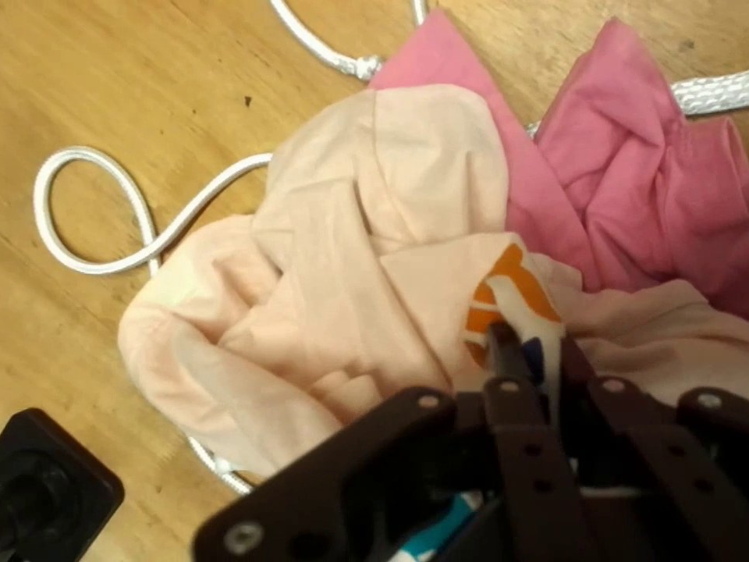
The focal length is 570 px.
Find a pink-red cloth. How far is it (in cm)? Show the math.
Position in the image: (643, 201)
Endpoints: (571, 265), (707, 119)
Size in pixels = sqrt((707 - 571)^2 + (265 - 119)^2) = 200 px
Physical size ≈ 6.9 cm
Distance = focal length * physical size / size in pixels = 570 * 6.9 / 200 = 19.7 cm
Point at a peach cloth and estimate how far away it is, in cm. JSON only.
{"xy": [296, 317], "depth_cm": 21.5}
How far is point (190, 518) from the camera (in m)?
0.313
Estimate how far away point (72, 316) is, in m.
0.305
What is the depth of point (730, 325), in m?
0.171
